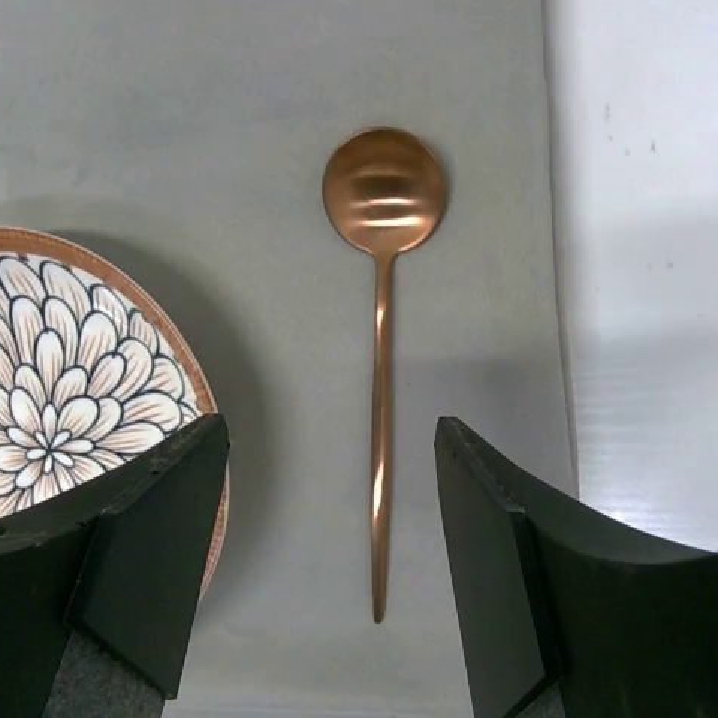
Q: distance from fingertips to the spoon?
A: ~10.6cm
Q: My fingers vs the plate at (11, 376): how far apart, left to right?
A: Left 15.8cm
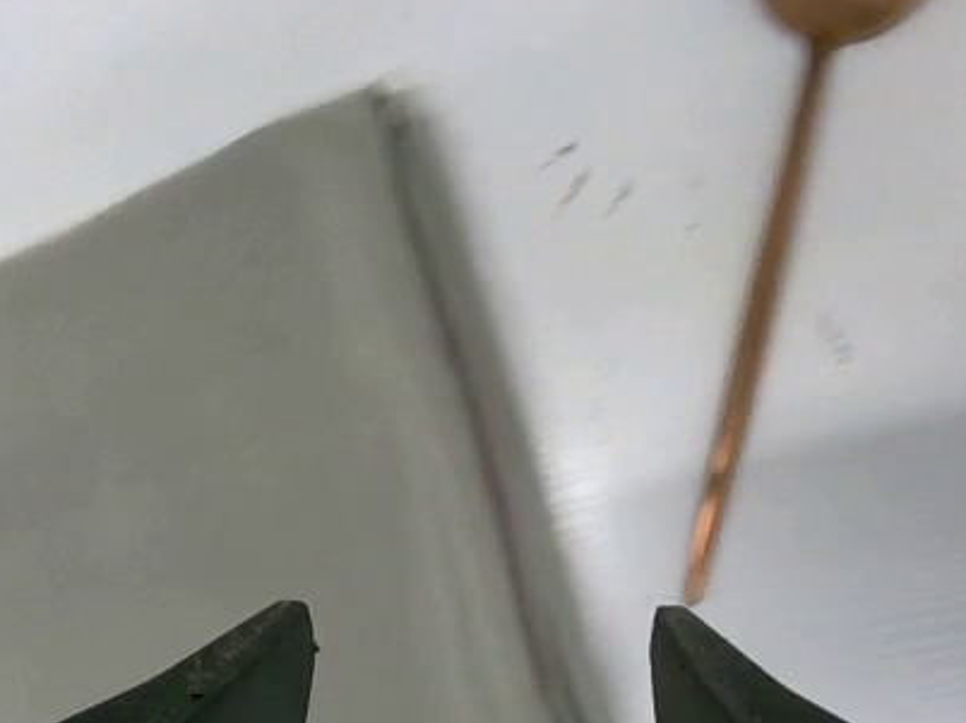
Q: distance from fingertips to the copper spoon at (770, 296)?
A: ~16.5cm
